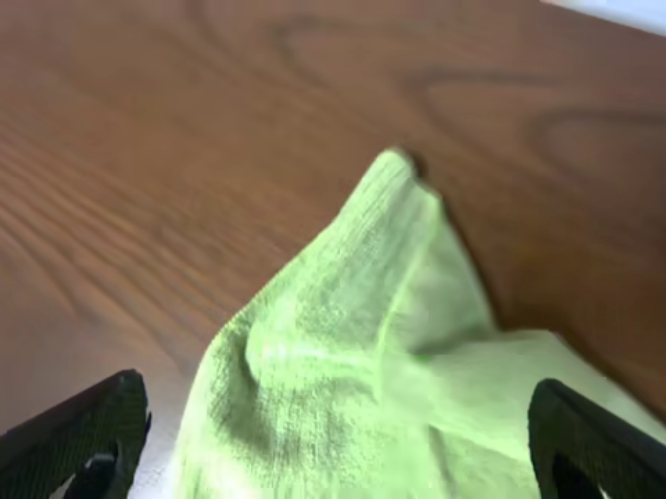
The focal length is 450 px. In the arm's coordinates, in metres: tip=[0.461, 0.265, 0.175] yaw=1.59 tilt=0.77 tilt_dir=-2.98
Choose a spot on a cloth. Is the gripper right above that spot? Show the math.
Cloth: pixel (365, 380)
Going straight down, the gripper lands at: (379, 407)
Error right in the image ≈ -0.008 m
Error up in the image ≈ 0.015 m
Image right, in the arm's axes = (cos(yaw), sin(yaw)) = (cos(1.59), sin(1.59)) = (-0.019, 1.000)
Image up, in the arm's axes = (-sin(yaw), cos(yaw)) = (-1.000, -0.019)
Move = error right * image right + error up * image up = -0.008 * (-0.019, 1.000) + 0.015 * (-1.000, -0.019) = (-0.015, -0.008) m
New position = tip + move = (0.461, 0.265) + (-0.015, -0.008) = (0.446, 0.257) m
Distance to move = sqrt((-0.015)^2 + (-0.008)^2) = 0.017 m
Lined up (within 0.02 m)? 0.017 < 0.02, so yes
